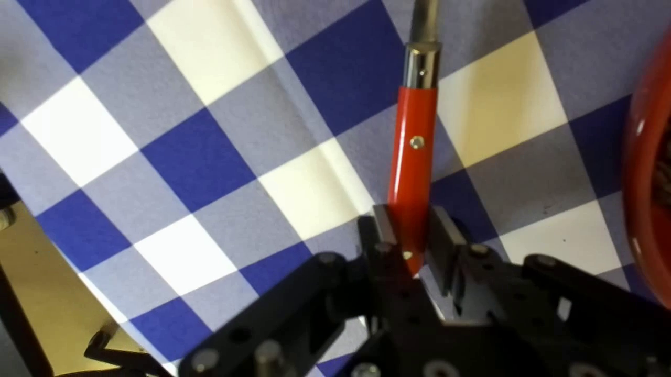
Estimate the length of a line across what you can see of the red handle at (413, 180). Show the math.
Actual size ≈ 1.6 cm
Opposite edges: (390, 179), (430, 182)
Size in pixels = √((430 - 390)² + (182 - 179)²) = 40 px
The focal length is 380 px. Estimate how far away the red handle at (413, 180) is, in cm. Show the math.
Distance = focal length · actual size / size in pixels = 380 · 1.6 / 40 = 15.2 cm
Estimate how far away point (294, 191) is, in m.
0.193
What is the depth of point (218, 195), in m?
0.199
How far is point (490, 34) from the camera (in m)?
0.150
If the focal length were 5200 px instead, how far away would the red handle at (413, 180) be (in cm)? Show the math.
Distance = focal length · actual size / size in pixels = 5200 · 1.6 / 40 = 208.0 cm
